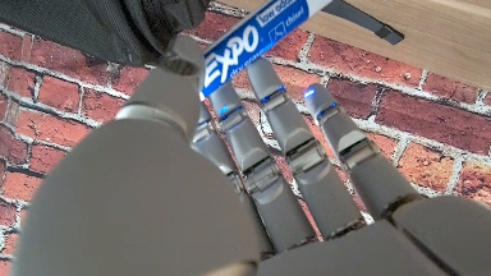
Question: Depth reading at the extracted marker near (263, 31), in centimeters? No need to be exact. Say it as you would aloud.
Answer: fourteen centimetres

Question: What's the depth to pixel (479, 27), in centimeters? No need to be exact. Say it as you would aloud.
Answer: thirty-one centimetres

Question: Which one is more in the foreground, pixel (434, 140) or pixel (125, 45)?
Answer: pixel (125, 45)

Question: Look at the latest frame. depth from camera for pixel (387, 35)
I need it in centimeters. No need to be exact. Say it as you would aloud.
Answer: forty-one centimetres

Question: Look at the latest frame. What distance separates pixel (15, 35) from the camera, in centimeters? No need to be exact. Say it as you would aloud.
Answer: eighty-one centimetres

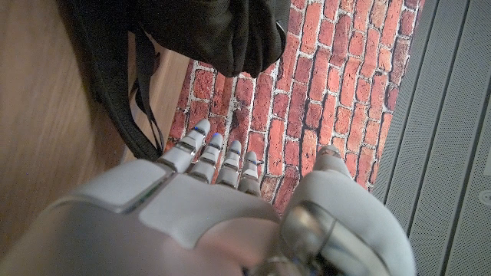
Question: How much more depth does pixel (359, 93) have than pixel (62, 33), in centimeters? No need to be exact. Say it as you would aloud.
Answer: fifty-four centimetres

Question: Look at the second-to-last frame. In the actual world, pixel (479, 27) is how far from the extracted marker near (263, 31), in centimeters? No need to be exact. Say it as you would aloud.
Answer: thirty-one centimetres

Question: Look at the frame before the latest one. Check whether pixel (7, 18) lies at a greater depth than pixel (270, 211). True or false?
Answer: true

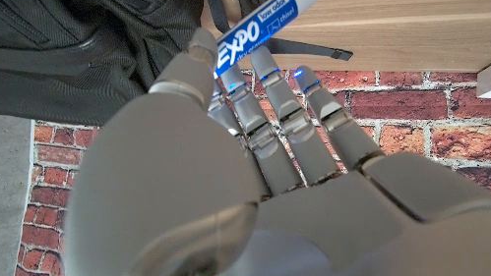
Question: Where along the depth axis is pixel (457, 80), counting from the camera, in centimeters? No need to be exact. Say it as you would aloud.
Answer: thirty-nine centimetres

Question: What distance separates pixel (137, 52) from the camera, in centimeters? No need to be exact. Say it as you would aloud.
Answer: twenty-two centimetres

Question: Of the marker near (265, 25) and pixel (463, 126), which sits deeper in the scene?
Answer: pixel (463, 126)

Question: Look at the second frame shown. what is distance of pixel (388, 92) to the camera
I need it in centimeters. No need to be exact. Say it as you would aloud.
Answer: seventy centimetres

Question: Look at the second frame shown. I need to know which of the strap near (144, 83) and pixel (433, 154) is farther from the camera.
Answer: pixel (433, 154)

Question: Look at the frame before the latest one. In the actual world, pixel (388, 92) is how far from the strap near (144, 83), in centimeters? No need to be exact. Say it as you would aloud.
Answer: eighty-seven centimetres

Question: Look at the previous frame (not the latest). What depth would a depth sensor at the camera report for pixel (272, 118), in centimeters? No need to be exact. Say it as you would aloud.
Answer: sixty centimetres

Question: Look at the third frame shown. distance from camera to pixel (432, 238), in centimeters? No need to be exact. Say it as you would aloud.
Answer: five centimetres

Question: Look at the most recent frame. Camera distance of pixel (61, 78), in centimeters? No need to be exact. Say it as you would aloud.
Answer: twenty-seven centimetres

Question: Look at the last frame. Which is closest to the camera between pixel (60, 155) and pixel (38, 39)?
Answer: pixel (38, 39)

